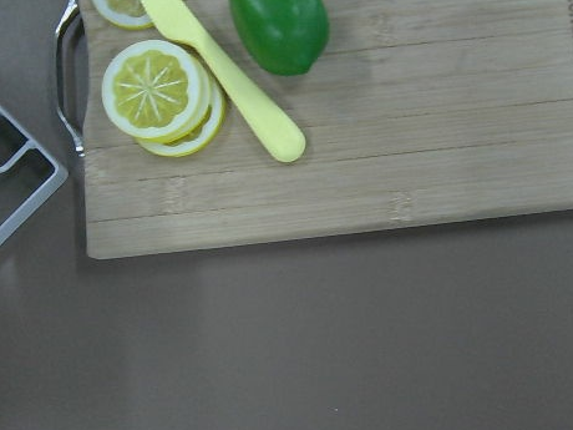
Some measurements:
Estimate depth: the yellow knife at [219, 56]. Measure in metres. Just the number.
0.350
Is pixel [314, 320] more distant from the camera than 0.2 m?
yes
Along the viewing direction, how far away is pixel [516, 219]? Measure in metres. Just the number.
0.346
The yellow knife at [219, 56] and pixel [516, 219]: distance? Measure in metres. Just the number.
0.204
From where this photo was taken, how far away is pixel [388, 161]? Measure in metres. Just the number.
0.342
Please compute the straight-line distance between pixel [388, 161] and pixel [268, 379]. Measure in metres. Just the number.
0.147
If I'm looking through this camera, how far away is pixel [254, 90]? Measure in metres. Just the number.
0.345
